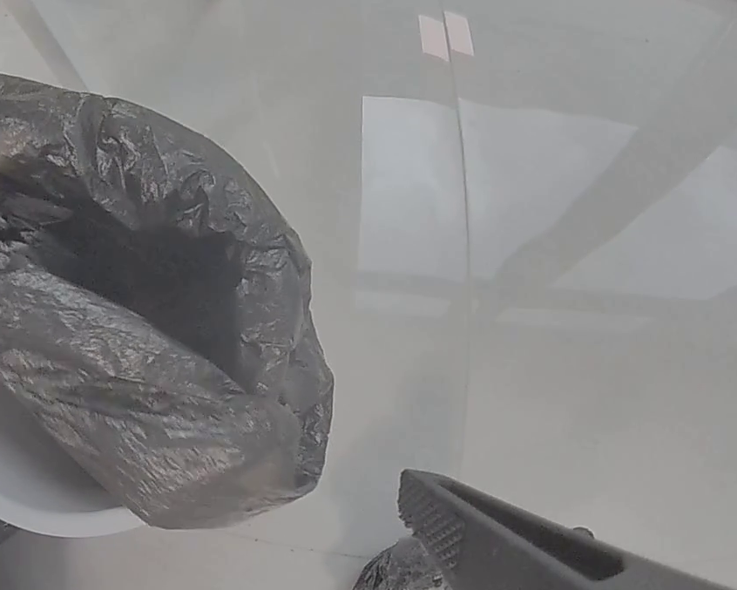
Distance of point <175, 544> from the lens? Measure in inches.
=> 14.6 in
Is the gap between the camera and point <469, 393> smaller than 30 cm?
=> No
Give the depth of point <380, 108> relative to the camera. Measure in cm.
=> 50.3 cm
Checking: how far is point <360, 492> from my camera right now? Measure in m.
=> 0.407 m
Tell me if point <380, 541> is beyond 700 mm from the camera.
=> No
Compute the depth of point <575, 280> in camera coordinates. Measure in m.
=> 0.480 m
